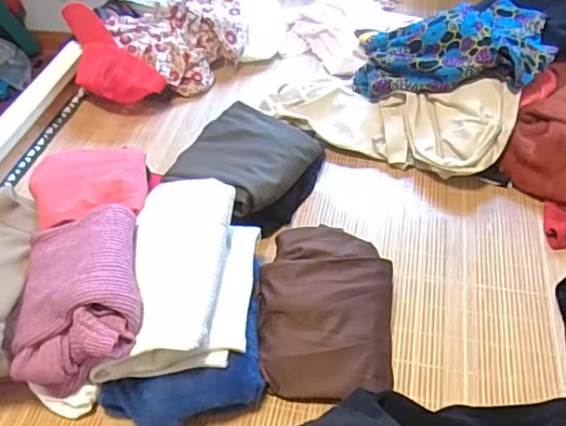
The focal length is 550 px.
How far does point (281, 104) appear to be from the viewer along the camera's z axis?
3.719 feet

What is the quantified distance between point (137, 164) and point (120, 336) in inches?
13.54

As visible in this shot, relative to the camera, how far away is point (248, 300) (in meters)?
0.748

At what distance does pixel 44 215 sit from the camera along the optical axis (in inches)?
31.92

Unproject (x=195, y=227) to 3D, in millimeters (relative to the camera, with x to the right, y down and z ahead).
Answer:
(-117, 19, 731)

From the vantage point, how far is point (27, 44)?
6.911 feet

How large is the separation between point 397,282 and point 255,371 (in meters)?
0.273

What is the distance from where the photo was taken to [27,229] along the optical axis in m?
0.802

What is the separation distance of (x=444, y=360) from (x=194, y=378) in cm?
33.9

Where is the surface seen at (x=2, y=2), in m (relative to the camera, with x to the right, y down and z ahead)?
(-0.998, -0.749, 1.942)

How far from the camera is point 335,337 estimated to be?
716mm

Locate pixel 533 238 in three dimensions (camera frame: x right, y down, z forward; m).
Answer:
(0.405, 0.041, 0.884)

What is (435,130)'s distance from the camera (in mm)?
991

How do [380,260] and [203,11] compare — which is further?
[203,11]

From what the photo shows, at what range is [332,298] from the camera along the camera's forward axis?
737 millimetres

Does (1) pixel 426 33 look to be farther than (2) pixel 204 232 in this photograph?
Yes

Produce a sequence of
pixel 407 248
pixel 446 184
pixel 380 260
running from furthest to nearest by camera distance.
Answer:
pixel 446 184, pixel 407 248, pixel 380 260

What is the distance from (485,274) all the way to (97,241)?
570 mm

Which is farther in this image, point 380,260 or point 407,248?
point 407,248

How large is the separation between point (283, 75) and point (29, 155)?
0.558m

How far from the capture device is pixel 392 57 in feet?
3.457

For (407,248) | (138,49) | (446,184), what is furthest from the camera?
(138,49)
